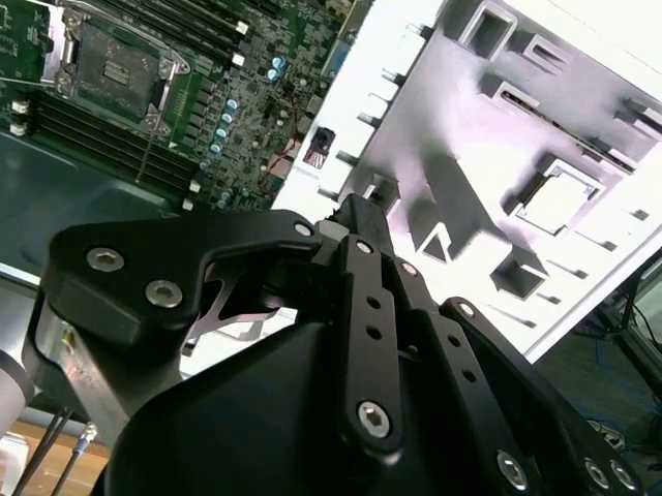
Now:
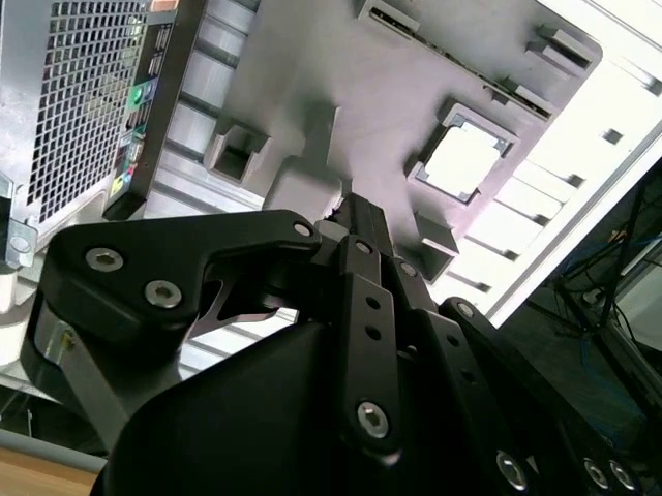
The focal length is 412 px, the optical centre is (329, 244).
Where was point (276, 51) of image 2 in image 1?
[413, 116]
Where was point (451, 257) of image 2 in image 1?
[543, 279]
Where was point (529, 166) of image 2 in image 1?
[605, 205]
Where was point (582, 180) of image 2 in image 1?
[647, 214]
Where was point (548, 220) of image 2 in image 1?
[615, 246]
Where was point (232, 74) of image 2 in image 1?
[373, 133]
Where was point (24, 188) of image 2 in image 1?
hidden
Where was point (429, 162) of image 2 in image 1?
[529, 203]
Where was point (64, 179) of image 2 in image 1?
hidden
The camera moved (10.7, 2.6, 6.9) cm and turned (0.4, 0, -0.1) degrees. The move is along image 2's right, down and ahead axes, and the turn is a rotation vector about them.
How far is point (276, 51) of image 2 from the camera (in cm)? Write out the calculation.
Same point in image 1: (413, 116)
Lens distortion: small
With the camera's turn undone = (413, 116) rotated by (-0.4, 0, 0.1) degrees = (413, 119)
Shift in x = 413 − 276 = 137 px
Pixels from centre = 413 − 329 = 84 px
Depth = (focal length × move right − pixels from centre × move ahead) ÷ shift = (412 × 10.7 − 84 × 6.9) ÷ 137 = (4408.4 − 579.6) ÷ 137 = 3828.8 ÷ 137 = 27.9 cm
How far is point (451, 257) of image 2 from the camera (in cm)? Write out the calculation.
Same point in image 1: (543, 279)
Lens distortion: small
With the camera's turn undone = (543, 279) rotated by (-0.4, 0, 0.1) degrees = (543, 282)
Shift in x = 543 − 451 = 92 px
Pixels from centre = 543 − 329 = 214 px
Depth = (focal length × move right − pixels from centre × move ahead) ÷ shift = (412 × 10.7 − 214 × 6.9) ÷ 92 = (4408.4 − 1476.6) ÷ 92 = 2931.8 ÷ 92 = 31.9 cm
